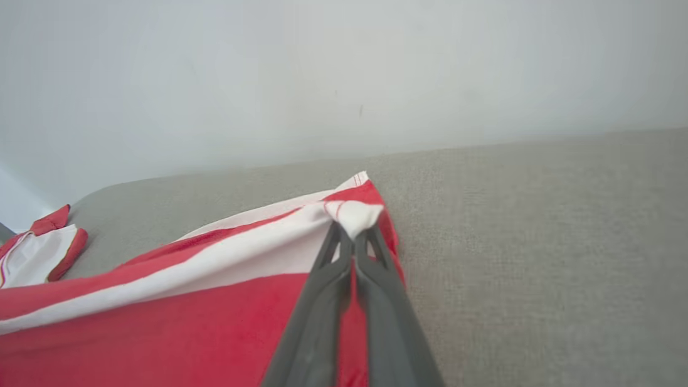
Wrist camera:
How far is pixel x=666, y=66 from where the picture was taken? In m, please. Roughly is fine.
approximately 0.35m
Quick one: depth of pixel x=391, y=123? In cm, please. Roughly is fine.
approximately 51cm
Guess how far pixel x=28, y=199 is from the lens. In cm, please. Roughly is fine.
approximately 101cm
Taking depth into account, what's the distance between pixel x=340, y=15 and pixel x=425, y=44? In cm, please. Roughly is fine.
approximately 12cm
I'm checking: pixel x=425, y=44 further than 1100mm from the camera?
no
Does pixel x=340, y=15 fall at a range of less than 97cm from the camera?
yes
